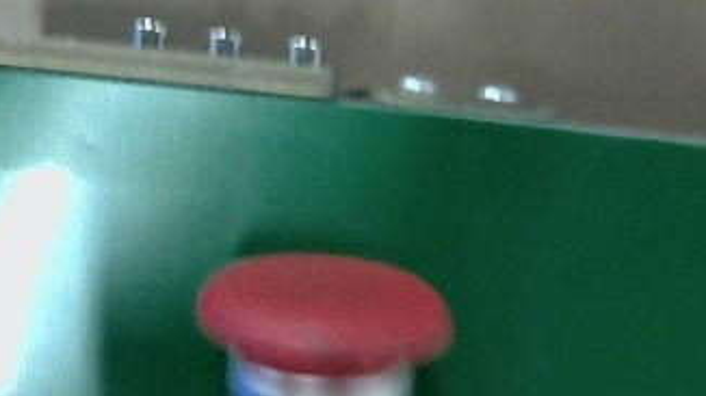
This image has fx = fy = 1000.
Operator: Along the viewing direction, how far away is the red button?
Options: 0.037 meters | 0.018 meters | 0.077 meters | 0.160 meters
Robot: 0.160 meters
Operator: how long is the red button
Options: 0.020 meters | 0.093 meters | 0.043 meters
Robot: 0.043 meters
